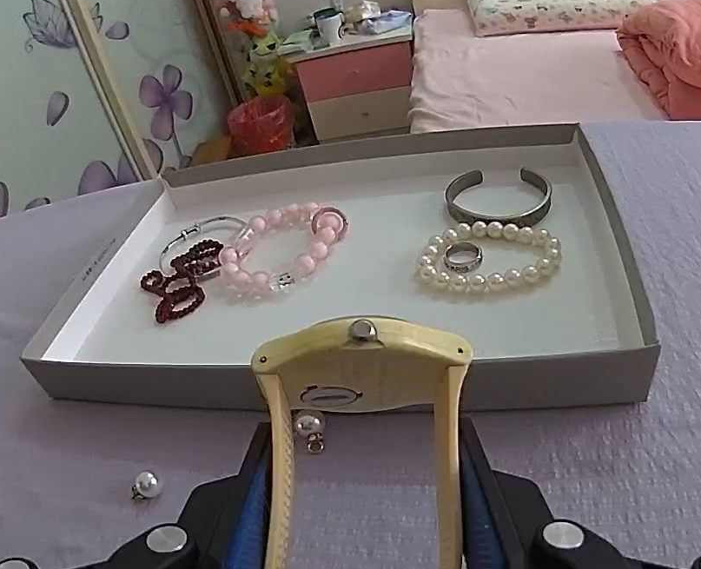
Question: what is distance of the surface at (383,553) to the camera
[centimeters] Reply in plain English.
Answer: Seen from the camera, the surface at (383,553) lies at a depth of 18.0 cm.

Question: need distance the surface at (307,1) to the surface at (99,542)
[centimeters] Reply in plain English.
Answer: distance from the surface at (307,1) to the surface at (99,542) is roughly 226.2 cm

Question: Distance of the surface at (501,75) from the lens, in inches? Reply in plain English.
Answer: The surface at (501,75) has a depth from the camera of 51.5 in.

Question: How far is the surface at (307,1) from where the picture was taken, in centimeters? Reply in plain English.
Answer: The distance between the lens and the surface at (307,1) is 204.3 cm.

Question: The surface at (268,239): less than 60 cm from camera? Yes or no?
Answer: yes

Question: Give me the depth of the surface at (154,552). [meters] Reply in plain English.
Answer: In this image, the depth of the surface at (154,552) is roughly 0.069 m.

